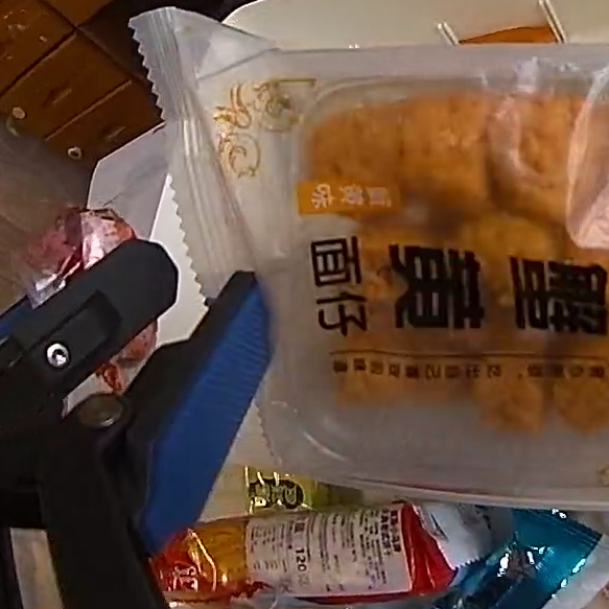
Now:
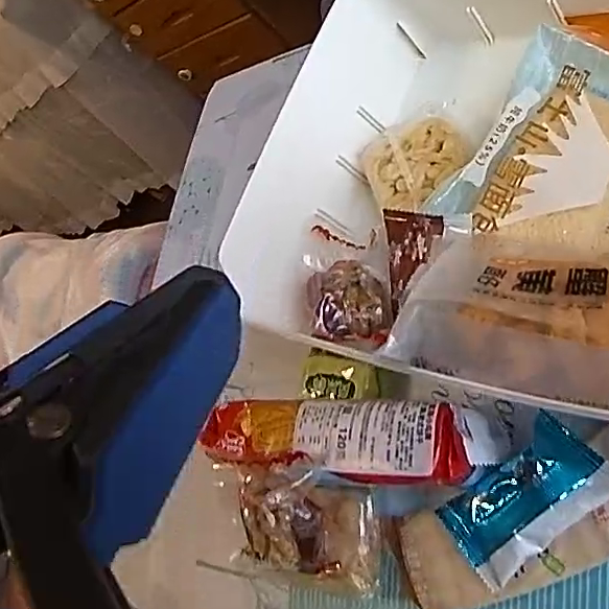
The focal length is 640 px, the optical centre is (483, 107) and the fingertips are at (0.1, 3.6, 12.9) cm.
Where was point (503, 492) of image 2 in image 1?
[496, 587]
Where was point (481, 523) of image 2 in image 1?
out of view
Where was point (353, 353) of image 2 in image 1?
[294, 463]
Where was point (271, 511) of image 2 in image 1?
out of view
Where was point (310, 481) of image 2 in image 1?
[278, 608]
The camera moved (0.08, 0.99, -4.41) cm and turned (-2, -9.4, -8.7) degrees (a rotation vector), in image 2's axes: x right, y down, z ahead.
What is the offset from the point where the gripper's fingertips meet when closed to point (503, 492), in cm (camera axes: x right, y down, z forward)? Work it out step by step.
In image 1: (496, 587)
Lens distortion: too large to triangulate
Depth ≈ 24.3 cm
Right of the camera ≈ 0.9 cm
Down from the camera ≈ 16.8 cm
Offset = (right, down, depth) - fingertips = (0.9, 16.8, 24.3) - (0.1, 3.6, 12.9) = (0.8, 13.2, 11.4) cm
Between the fingers? no
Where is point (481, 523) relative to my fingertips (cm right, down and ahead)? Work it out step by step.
In image 1: out of view, so can't triangulate
Depth ≈ 24.1 cm
Right of the camera ≈ -0.1 cm
Down from the camera ≈ 18.5 cm
Offset = (right, down, depth) - fingertips = (-0.1, 18.5, 24.1) - (0.1, 3.6, 12.9) = (-0.2, 14.9, 11.2) cm
Between the fingers? no
